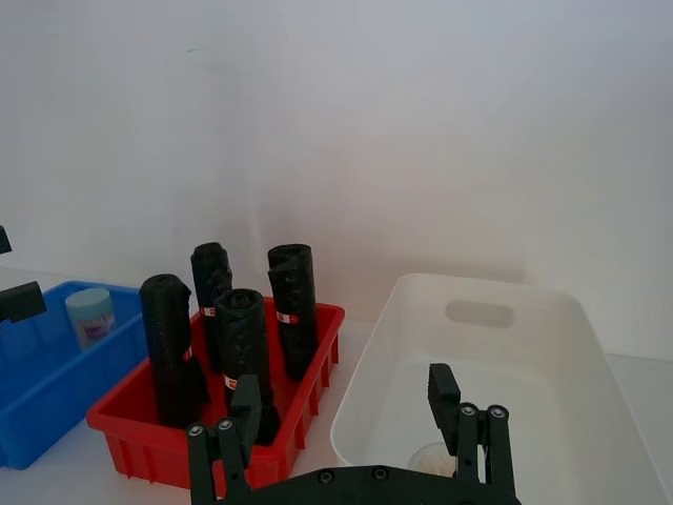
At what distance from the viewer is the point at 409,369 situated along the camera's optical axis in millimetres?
496

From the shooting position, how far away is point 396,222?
0.55 metres

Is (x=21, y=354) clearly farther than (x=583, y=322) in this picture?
Yes

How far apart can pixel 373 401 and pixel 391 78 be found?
0.36 meters

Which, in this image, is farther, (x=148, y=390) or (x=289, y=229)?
(x=289, y=229)

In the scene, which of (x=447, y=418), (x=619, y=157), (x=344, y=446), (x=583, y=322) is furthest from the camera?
(x=619, y=157)

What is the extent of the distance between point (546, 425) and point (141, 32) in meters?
0.68

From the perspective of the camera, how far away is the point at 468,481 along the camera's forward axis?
4.58 inches

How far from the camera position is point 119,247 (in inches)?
27.79

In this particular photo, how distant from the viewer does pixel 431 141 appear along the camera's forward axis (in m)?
0.50

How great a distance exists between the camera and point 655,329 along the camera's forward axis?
50.5 centimetres

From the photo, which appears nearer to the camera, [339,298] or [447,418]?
[447,418]

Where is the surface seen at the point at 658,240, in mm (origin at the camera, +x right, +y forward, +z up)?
(368, 466, 14)

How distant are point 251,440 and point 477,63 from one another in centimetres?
45.0

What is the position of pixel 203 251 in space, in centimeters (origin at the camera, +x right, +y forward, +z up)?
(-14.2, 44.9, 0.1)

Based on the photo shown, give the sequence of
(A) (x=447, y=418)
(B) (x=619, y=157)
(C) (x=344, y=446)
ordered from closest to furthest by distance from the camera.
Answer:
(A) (x=447, y=418)
(C) (x=344, y=446)
(B) (x=619, y=157)

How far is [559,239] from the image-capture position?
498 millimetres

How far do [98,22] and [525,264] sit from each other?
65.1 cm

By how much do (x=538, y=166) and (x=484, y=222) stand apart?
89 millimetres

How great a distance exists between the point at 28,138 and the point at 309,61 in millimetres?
491

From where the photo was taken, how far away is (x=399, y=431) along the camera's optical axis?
0.41 meters

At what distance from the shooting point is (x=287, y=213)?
592mm

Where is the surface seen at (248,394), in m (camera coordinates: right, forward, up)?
(-0.032, 0.155, -0.053)
